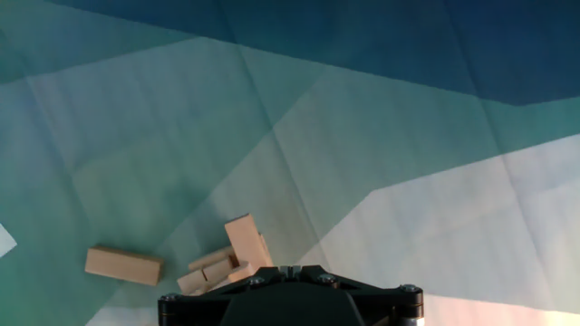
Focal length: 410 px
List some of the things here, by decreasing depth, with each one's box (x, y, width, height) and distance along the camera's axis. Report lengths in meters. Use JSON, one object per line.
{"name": "wooden block", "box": [85, 246, 78, 39], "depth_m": 0.423}
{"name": "wooden block", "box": [188, 246, 49, 25], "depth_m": 0.407}
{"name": "wooden block", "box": [225, 214, 48, 55], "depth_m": 0.392}
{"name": "wooden block", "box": [202, 257, 31, 26], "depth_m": 0.392}
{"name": "wooden block", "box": [178, 270, 29, 24], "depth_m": 0.391}
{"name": "wooden block", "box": [227, 262, 29, 21], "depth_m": 0.379}
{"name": "wooden block", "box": [188, 278, 39, 18], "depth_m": 0.378}

